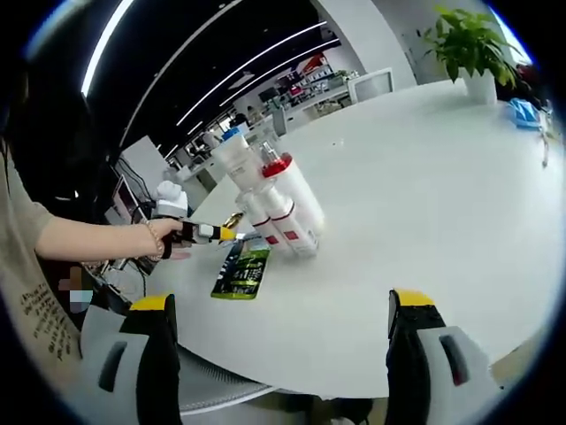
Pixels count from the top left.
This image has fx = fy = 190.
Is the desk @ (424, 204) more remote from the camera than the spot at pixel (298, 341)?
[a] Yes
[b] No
[a] Yes
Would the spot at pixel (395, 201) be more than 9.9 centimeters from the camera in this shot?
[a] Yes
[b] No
[a] Yes
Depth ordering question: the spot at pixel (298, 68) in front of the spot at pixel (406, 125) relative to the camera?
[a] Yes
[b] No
[b] No
